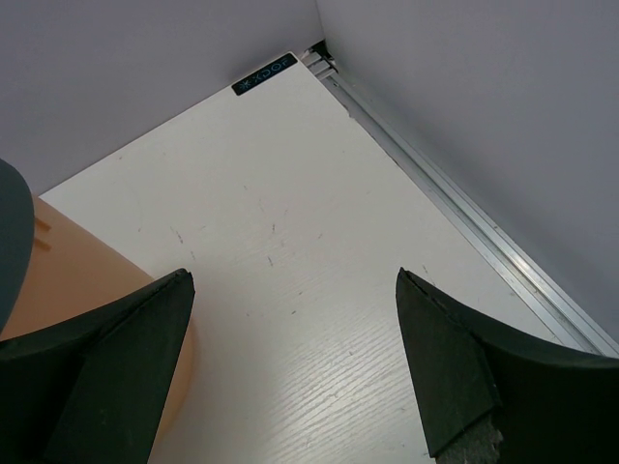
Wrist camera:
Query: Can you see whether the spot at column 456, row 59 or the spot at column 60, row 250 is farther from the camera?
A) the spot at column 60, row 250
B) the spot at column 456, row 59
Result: B
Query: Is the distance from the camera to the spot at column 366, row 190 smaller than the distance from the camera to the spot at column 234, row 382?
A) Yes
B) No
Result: B
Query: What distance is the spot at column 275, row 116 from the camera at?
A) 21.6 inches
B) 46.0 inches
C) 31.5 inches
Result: A
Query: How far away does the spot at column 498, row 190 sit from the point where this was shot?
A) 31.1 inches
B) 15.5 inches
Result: B
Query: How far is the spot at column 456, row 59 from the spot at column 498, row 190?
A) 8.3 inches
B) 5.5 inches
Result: B
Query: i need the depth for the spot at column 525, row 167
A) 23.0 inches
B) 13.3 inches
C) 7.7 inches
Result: B
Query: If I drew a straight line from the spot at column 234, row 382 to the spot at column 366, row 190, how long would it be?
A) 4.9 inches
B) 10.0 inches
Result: B
